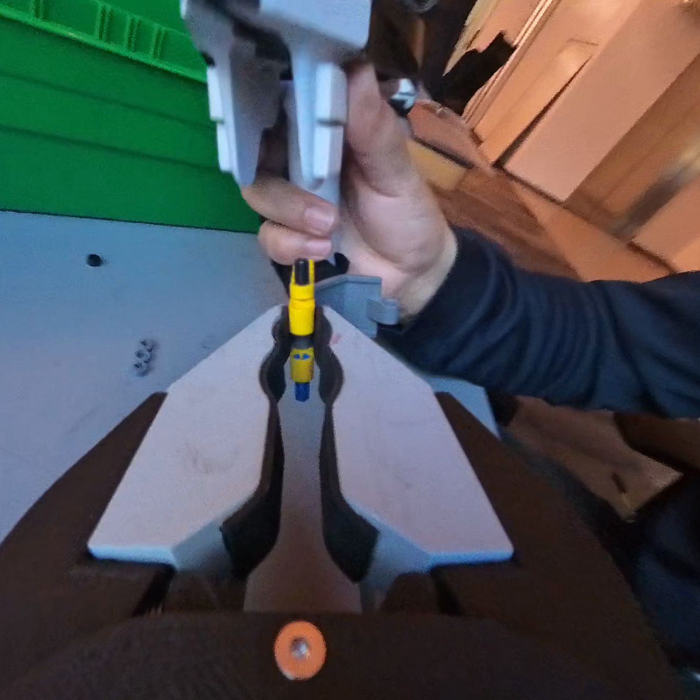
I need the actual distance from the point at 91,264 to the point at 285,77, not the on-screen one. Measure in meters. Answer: 0.147 m
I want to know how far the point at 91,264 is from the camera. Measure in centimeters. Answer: 23.1 cm
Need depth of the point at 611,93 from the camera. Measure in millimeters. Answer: 5074 mm
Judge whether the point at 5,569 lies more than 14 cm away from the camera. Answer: nope
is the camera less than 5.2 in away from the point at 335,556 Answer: yep
